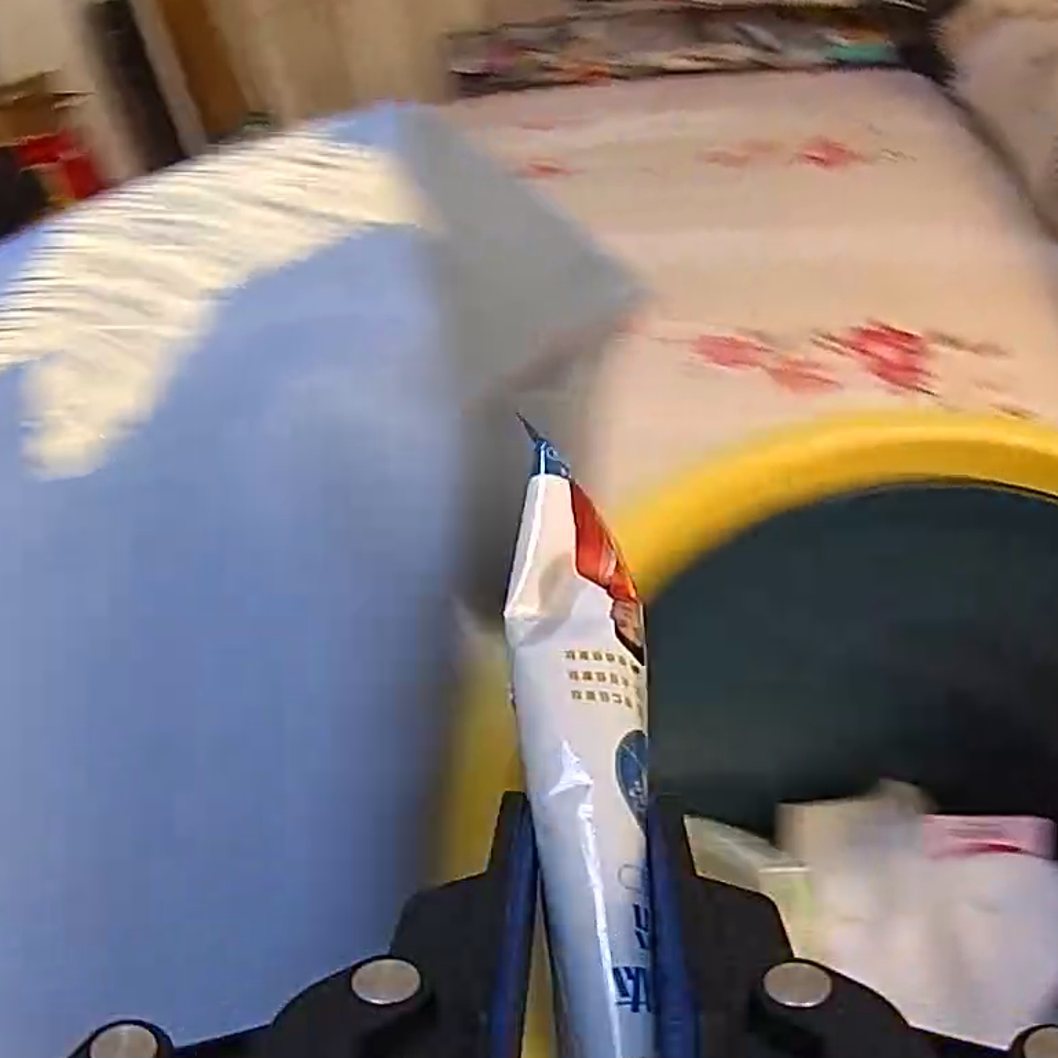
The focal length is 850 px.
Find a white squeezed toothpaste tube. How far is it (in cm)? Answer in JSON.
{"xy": [585, 758], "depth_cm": 11.0}
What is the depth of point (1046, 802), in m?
0.27
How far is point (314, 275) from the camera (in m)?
0.23
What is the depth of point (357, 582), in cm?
16.9
